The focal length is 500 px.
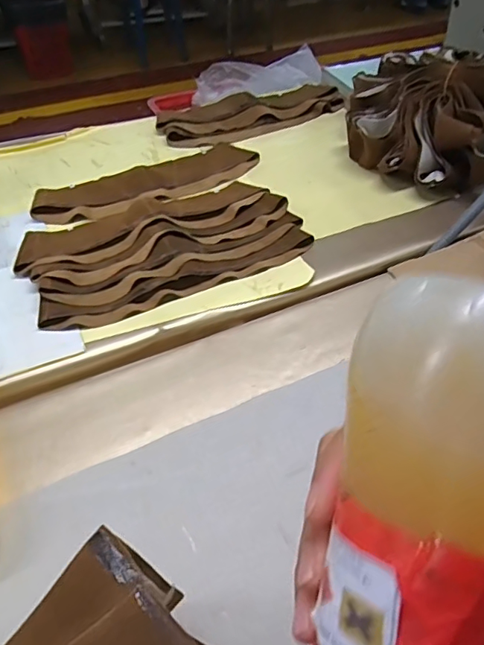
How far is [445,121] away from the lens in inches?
28.85

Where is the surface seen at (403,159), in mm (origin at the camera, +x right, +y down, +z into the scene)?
(247, -248, 761)

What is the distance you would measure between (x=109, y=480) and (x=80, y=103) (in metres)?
2.557

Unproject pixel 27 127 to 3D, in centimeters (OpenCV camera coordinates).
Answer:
(-103.2, -93.9, 241.0)

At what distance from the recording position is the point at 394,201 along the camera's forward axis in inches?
30.22

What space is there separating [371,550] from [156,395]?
43.1cm

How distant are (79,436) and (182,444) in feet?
0.346

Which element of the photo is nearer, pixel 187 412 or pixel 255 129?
pixel 187 412

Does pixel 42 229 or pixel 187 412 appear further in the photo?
pixel 42 229

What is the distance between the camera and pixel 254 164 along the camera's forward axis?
81.8 centimetres

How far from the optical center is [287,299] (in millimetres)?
638

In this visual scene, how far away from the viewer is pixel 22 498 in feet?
1.505

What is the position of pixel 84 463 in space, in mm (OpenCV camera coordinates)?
(-152, 137, 484)

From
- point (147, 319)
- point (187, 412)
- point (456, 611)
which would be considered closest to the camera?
point (456, 611)

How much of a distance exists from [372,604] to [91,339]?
0.500 meters

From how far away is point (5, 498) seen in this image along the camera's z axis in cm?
45.8

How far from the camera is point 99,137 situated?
888mm

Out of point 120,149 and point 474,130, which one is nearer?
point 474,130

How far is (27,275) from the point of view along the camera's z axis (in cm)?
63.0

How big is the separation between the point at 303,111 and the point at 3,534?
83.3 cm

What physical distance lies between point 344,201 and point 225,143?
0.795 feet

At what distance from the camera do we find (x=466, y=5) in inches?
35.57

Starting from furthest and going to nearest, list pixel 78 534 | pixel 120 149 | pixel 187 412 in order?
pixel 120 149 > pixel 187 412 > pixel 78 534
